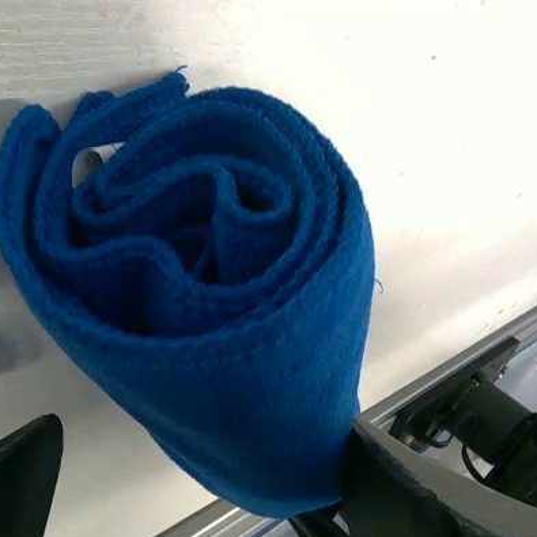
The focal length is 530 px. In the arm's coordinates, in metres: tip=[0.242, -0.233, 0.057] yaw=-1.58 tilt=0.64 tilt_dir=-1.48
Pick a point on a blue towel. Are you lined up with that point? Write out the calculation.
Blue towel: pixel (223, 366)
Where the gripper would land, going straight down: (115, 322)
Error right in the picture ~ -0.013 m (measured in the arm's xy plane; from this camera angle, the point appears right of the landing spot)
Error up in the picture ~ 0.056 m (measured in the arm's xy plane; from this camera angle, the point appears below the landing spot)
Picture right, in the arm's axes = (cos(yaw), sin(yaw)) = (cos(-1.58), sin(-1.58)) = (-0.009, -1.000)
Picture up, in the arm's axes = (-sin(yaw), cos(yaw)) = (1.000, -0.009)
Move = error right * picture right + error up * picture up = -0.013 * (-0.009, -1.000) + 0.056 * (1.000, -0.009) = (0.056, 0.012) m
Target = tip + move = (0.242, -0.233) + (0.056, 0.012) = (0.298, -0.221) m
Length of the move = sqrt(0.056**2 + 0.012**2) = 0.057 m
Lined up (within 0.02 m)? 0.057 >= 0.02, so no
